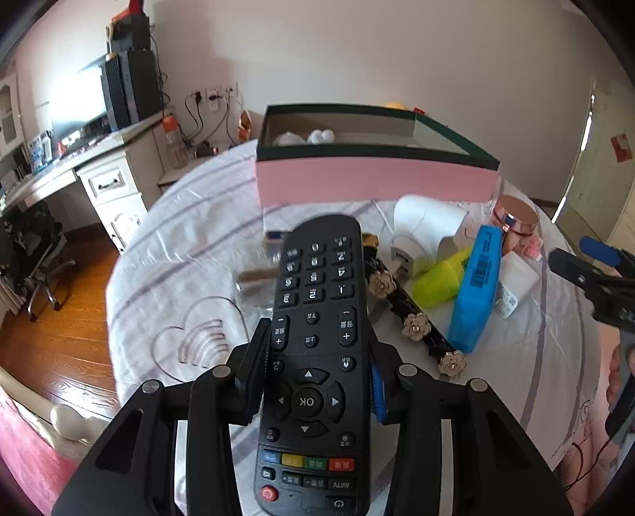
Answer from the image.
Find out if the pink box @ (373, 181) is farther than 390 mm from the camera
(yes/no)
no
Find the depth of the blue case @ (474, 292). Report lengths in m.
about 0.126 m
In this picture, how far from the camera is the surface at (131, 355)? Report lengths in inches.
about 4.5 in
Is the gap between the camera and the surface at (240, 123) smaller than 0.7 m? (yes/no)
no
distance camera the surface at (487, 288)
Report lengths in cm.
about 12.3 cm
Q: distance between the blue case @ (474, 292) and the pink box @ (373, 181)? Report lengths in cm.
about 14.1 cm
